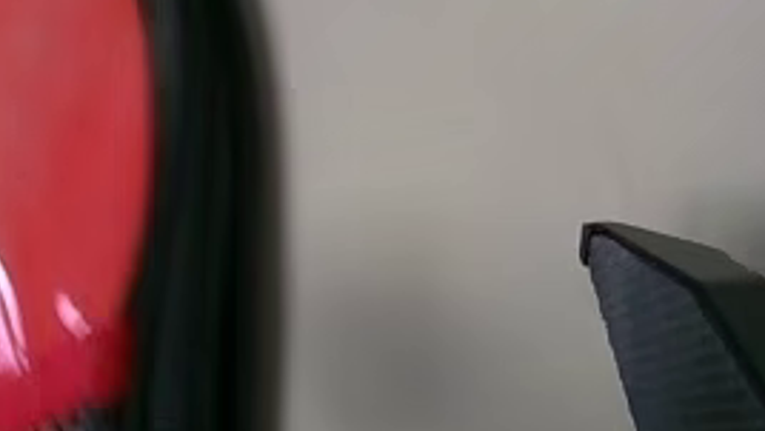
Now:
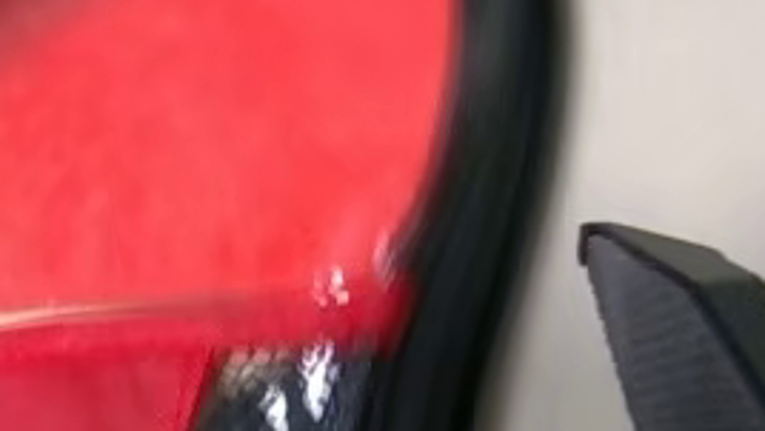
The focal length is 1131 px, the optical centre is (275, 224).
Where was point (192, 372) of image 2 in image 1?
out of view
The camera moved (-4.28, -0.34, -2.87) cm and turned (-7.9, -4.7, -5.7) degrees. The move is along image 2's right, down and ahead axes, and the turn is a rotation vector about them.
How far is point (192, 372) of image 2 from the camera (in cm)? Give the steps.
In image 1: out of view, so can't triangulate
Depth by eye ~ 23.3 cm
